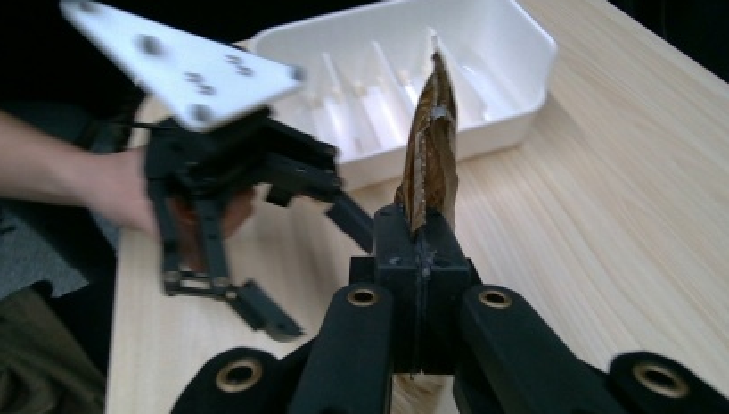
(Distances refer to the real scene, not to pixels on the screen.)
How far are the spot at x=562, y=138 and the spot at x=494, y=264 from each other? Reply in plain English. 15.3 centimeters or so.
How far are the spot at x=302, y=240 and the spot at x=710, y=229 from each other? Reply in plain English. 31.9 centimeters or so.
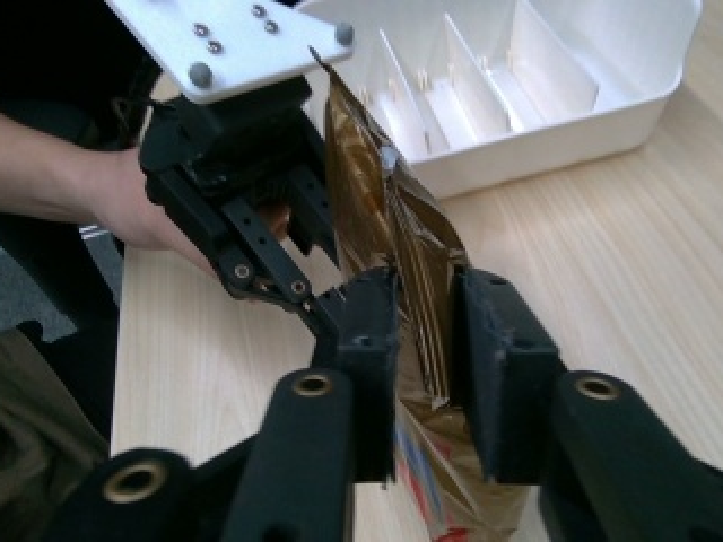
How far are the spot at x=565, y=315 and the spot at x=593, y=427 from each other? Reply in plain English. 23.2 centimeters or so.
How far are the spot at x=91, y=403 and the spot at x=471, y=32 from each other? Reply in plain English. 40.9 centimeters or so.
